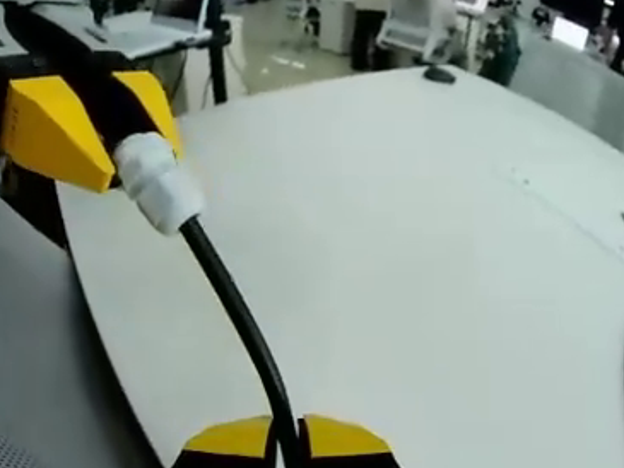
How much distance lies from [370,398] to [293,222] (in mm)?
212

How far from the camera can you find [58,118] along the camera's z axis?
0.269ft

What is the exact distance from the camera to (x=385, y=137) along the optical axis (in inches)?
22.98

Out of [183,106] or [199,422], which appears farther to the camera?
[183,106]

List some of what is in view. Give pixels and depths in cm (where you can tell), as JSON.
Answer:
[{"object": "cable", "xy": [245, 316]}, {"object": "gland", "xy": [159, 183], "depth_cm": 9.7}]

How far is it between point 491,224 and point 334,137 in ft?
0.919

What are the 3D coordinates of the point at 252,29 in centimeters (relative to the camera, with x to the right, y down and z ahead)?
(-77.3, -288.2, 446.1)

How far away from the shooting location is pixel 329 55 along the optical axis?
3.873 meters

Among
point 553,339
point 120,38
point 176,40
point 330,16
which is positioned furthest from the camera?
point 330,16

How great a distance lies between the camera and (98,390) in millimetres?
231

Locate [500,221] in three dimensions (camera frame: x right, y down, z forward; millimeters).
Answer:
(247, -18, 429)

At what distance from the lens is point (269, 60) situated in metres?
3.629

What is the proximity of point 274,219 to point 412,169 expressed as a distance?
0.751ft

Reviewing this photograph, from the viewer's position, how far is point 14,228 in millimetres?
266

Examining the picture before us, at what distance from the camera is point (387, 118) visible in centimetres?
64.9

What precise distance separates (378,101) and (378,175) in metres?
0.307

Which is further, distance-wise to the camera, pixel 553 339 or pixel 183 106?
pixel 183 106

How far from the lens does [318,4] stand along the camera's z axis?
3.685 m
